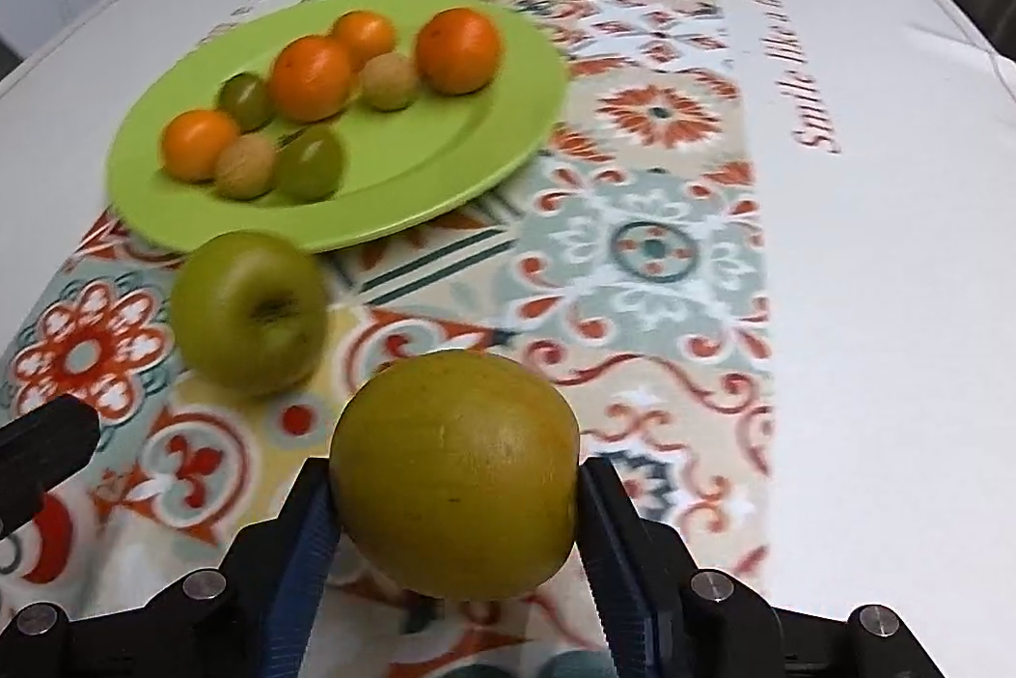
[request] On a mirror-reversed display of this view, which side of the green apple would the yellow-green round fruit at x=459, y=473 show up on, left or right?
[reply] left
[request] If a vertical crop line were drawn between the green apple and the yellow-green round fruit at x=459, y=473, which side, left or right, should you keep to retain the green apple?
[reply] left
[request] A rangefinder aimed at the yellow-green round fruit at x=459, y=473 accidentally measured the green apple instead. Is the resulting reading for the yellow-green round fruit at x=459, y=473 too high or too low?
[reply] too high
